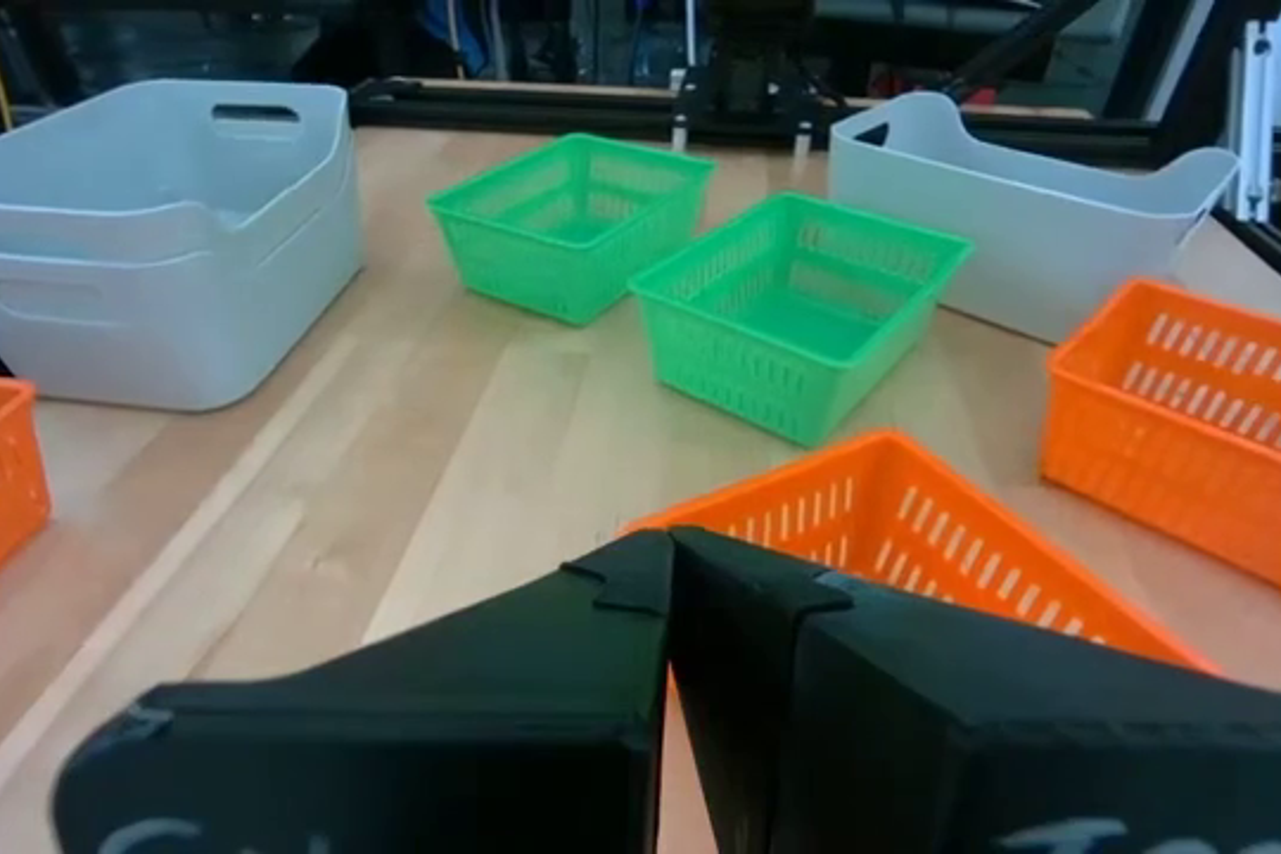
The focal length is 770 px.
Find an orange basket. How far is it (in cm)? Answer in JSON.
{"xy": [1199, 394], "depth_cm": 36.9}
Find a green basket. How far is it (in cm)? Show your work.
Pixel: (582, 202)
Endpoints: (464, 279), (713, 168)
Apparent size = sqrt((713 - 464)^2 + (279 - 168)^2) = 273 px
Real size: about 17.4 cm
Distance = focal length * real size / apparent size = 770 * 17.4 / 273 = 49.1 cm
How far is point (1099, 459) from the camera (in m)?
0.331
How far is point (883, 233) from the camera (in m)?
0.438
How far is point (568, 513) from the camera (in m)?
0.336
